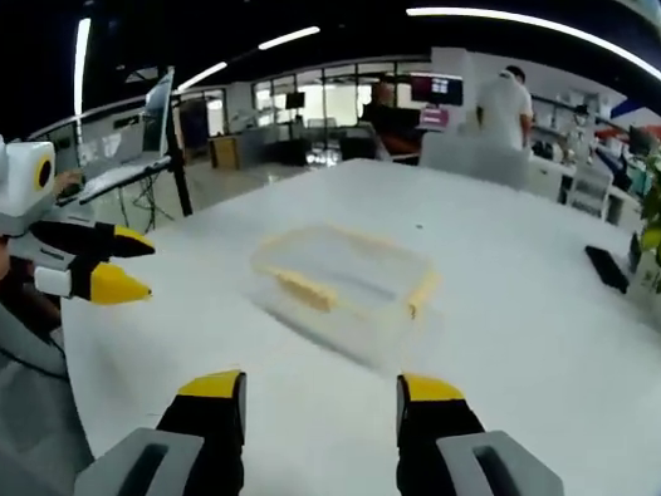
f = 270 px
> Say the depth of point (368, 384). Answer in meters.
0.209m
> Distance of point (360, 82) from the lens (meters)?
5.100m
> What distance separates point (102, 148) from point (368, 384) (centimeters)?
638.2cm
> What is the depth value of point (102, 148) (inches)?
148.3in
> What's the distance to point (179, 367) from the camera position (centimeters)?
21.6cm
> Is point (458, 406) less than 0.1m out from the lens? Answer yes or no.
Yes
